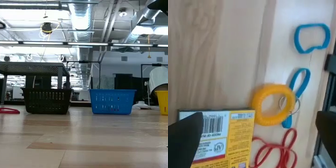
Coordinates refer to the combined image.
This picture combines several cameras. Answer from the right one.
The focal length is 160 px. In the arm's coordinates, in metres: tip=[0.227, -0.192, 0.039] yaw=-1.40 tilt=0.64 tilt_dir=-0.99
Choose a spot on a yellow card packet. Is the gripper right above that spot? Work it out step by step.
Yellow card packet: pixel (220, 143)
Spot straight below the gripper: (232, 108)
Error right in the image ≈ -0.013 m
Error up in the image ≈ -0.030 m
Image right, in the arm's axes = (cos(yaw), sin(yaw)) = (cos(-1.40), sin(-1.40)) = (0.170, -0.985)
Image up, in the arm's axes = (-sin(yaw), cos(yaw)) = (0.985, 0.170)
Move = error right * image right + error up * image up = -0.013 * (0.170, -0.985) + (-0.030) * (0.985, 0.170) = (-0.032, 0.008) m
New position = tip + move = (0.227, -0.192) + (-0.032, 0.008) = (0.195, -0.184) m
Length of the move = sqrt((-0.032)^2 + 0.008^2) = 0.033 m
Lined up (within 0.02 m)? 0.033 >= 0.02, so no
